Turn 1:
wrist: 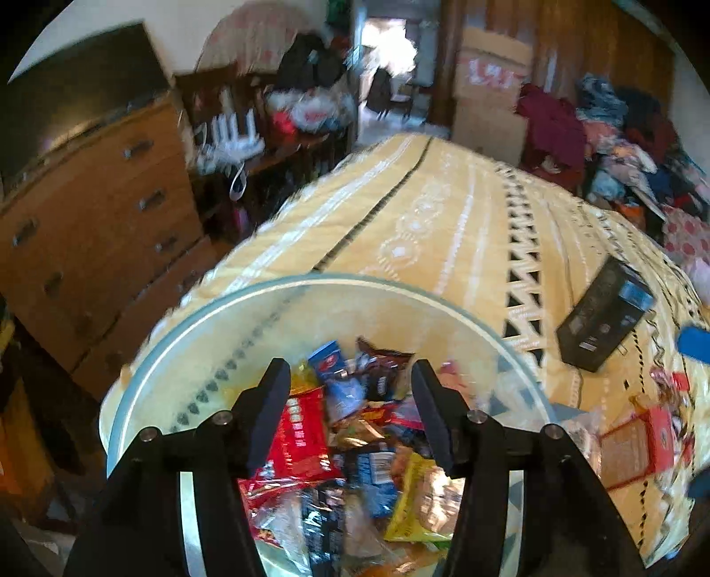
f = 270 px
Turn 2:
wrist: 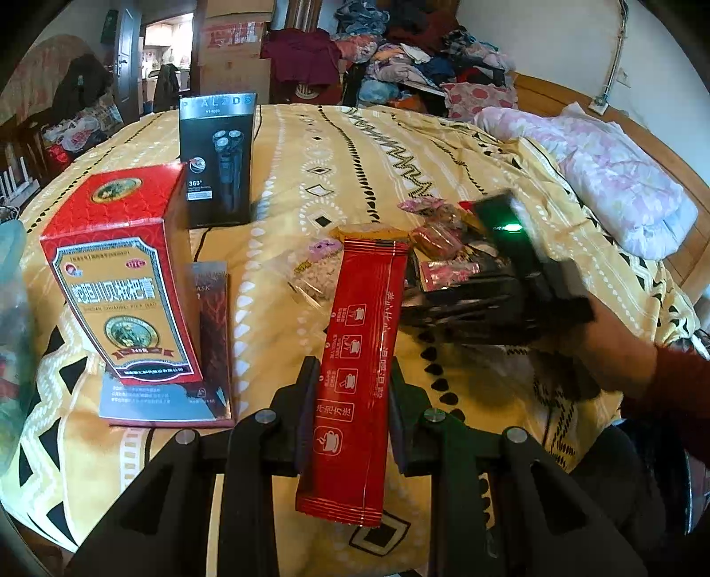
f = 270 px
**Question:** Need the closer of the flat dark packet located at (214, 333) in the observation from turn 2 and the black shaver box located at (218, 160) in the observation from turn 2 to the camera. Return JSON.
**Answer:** {"answer": "flat dark packet"}

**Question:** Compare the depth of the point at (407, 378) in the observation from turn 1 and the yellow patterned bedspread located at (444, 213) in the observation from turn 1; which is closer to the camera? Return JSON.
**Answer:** {"answer": "point at (407, 378) in the observation from turn 1"}

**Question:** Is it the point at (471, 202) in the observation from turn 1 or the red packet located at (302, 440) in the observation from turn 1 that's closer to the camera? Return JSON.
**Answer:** {"answer": "red packet located at (302, 440) in the observation from turn 1"}

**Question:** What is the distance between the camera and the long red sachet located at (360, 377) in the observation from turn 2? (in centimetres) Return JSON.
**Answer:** {"answer_cm": 10.2}

